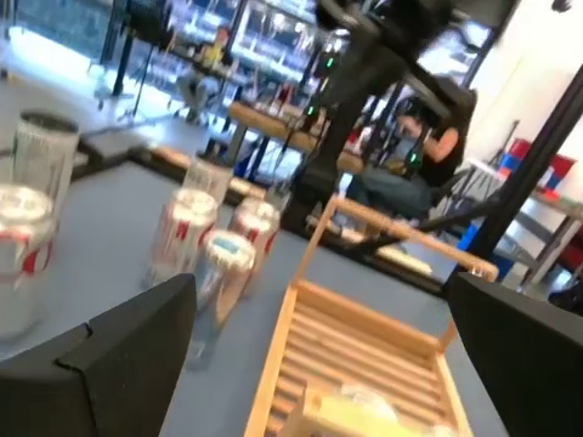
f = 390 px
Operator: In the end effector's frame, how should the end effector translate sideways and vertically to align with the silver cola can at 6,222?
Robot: Shift 22.5 cm left and 4.6 cm down.
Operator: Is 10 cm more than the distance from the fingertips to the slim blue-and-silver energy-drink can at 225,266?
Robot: No.
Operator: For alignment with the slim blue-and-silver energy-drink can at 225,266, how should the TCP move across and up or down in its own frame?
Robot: Shift 6.6 cm left and 10.1 cm down.
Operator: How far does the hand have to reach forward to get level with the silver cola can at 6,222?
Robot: Something like 18.1 cm.
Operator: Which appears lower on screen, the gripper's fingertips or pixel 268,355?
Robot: In the shot, pixel 268,355 appears lower than the gripper's fingertips.
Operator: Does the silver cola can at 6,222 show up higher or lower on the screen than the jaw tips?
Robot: In the picture, the silver cola can at 6,222 appears higher than the jaw tips.
